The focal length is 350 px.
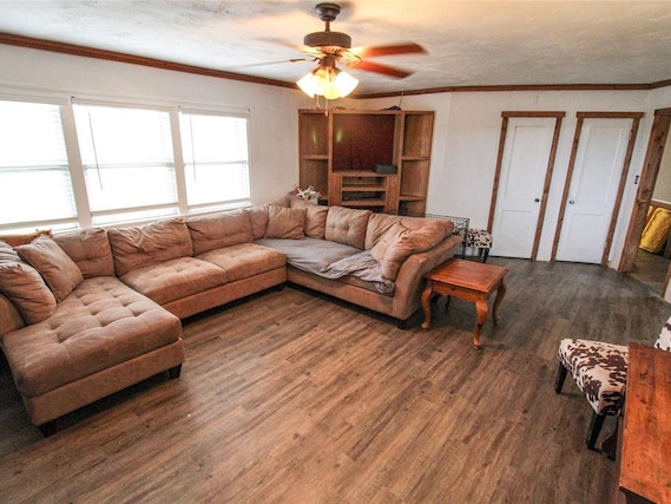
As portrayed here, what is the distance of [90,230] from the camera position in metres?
3.14

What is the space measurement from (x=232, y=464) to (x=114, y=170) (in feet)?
10.3

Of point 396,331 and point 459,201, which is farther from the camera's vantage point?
point 459,201

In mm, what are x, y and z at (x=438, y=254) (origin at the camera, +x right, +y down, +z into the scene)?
(961, 22, 3342)

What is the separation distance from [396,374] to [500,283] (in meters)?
1.42

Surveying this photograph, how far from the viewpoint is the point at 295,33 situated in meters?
2.62

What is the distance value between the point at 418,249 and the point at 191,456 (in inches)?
89.8

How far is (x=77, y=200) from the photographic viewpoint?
3.34 meters

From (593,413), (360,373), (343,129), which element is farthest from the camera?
(343,129)

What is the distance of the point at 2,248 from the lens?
2.47 meters

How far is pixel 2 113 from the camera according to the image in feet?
9.28

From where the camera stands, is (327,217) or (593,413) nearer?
(593,413)

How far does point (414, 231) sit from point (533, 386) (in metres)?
1.55

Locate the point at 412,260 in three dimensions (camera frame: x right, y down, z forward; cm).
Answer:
(67, 7, 311)

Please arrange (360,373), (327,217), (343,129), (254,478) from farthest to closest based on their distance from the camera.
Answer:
1. (343,129)
2. (327,217)
3. (360,373)
4. (254,478)

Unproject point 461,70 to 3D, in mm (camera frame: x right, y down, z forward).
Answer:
(1370, -1980, 3880)

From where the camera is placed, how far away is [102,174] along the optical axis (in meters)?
3.48

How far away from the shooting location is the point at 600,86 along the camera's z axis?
4619mm

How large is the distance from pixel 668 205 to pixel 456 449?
6476 millimetres

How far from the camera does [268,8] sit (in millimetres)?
2138

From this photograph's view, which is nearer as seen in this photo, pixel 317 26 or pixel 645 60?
pixel 317 26

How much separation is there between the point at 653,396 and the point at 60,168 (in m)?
4.41

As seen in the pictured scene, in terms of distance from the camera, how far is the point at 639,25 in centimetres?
236
